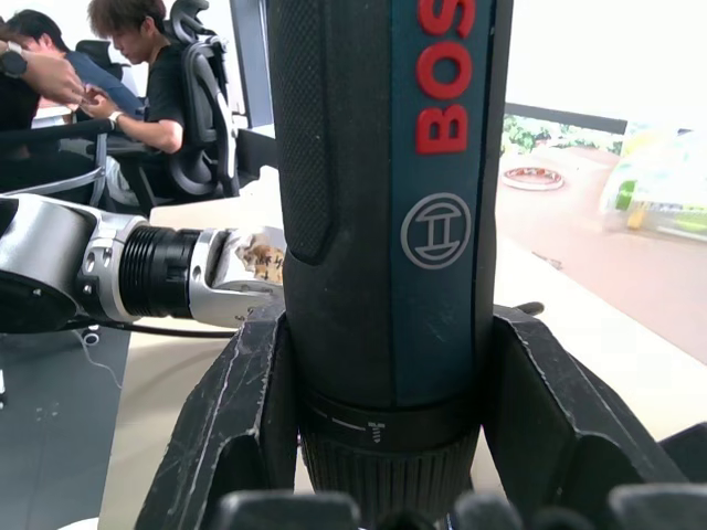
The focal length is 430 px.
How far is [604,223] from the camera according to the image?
19.52 inches

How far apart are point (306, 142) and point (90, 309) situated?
23.7 cm

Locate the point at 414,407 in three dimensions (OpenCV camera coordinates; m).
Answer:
(0.010, 0.025, 0.074)

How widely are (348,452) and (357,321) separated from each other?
27 mm

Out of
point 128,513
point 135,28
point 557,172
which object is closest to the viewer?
point 128,513

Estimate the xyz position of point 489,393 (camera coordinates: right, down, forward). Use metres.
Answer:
(0.025, 0.025, 0.082)

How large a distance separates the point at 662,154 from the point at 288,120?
598 millimetres

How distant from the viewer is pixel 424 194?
62mm

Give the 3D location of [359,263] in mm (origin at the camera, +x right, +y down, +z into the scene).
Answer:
(1, 0, 64)

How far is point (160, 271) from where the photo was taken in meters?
0.24

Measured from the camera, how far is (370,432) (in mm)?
76

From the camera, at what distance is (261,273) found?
0.24 m

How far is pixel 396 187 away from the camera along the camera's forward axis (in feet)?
0.20

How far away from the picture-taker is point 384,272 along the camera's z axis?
0.210 feet

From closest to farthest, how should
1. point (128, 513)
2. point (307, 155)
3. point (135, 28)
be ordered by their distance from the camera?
point (307, 155) < point (128, 513) < point (135, 28)

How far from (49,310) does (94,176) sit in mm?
1011

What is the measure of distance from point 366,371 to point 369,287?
0.01 metres

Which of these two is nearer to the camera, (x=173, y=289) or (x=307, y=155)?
(x=307, y=155)

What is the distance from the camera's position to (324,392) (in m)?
0.08

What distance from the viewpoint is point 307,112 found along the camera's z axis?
0.06 metres

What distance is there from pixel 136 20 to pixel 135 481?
1457mm

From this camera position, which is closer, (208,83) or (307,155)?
(307,155)

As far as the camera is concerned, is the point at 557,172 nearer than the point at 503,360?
No
